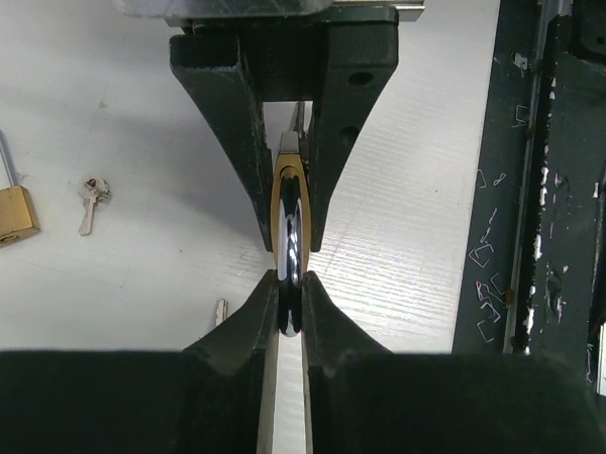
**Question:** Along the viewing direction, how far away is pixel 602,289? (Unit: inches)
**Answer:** 9.7 inches

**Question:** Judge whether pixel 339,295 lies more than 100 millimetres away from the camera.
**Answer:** yes

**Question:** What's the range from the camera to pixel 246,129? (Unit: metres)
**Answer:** 0.148 metres

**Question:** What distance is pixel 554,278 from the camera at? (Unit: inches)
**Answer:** 9.6 inches

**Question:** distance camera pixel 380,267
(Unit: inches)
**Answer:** 9.2 inches

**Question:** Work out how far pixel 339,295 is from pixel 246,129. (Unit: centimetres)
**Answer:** 11.9 centimetres

